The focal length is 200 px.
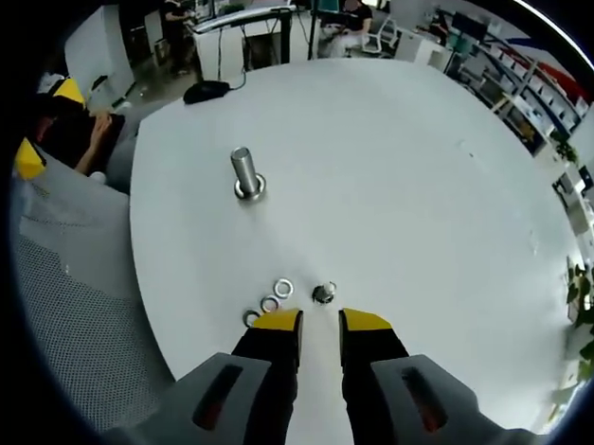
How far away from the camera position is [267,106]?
12.40 inches

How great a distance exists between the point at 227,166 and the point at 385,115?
0.292 metres

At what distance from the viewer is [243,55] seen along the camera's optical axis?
1.366 metres

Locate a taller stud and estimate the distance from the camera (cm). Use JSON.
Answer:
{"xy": [245, 172], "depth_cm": 18.4}

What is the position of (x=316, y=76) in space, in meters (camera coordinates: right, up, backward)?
(0.040, 0.350, -0.384)

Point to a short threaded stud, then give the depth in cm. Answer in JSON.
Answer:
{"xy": [324, 293], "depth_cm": 16.5}

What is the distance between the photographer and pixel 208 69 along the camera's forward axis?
4.473 ft

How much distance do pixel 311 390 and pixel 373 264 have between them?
0.142 m

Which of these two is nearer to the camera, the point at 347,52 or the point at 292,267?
the point at 292,267

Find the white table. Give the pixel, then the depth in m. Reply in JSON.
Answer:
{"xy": [394, 185], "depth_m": 0.235}

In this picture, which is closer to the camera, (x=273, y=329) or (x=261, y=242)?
(x=273, y=329)

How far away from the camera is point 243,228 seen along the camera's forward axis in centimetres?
21.0

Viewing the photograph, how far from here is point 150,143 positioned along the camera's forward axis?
0.289 metres

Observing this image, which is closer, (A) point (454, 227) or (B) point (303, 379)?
(B) point (303, 379)

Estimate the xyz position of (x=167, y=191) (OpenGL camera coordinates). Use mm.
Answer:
(-182, 42, -235)

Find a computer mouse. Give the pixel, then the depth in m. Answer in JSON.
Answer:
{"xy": [209, 89], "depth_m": 0.324}

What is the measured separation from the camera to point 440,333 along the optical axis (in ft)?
0.493

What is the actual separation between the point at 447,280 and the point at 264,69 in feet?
1.928

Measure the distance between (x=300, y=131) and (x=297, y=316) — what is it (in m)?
0.262

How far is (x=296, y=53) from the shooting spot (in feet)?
4.709

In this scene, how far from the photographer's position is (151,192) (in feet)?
0.772
